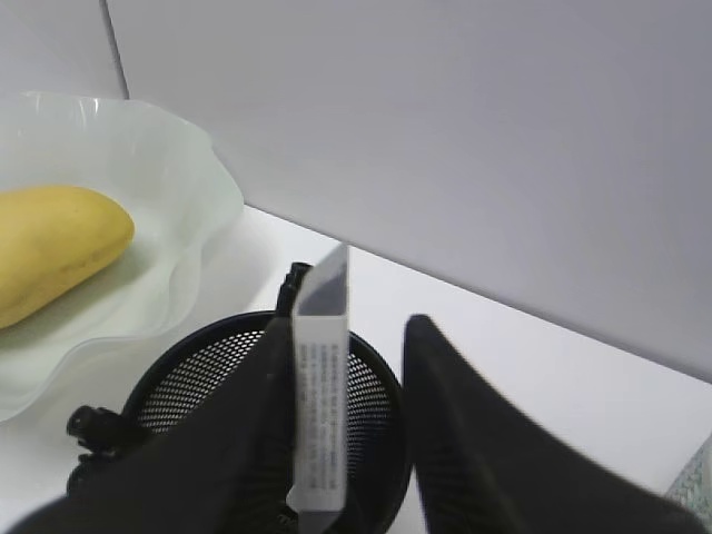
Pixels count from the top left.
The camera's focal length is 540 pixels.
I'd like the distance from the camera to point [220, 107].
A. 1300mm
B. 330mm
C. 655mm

B

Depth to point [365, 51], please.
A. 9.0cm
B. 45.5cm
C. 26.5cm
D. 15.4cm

C

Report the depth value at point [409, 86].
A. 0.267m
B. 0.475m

A

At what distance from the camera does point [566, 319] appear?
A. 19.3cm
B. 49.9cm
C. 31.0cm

C

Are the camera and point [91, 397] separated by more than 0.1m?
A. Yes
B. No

A

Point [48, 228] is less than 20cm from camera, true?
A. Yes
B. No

B

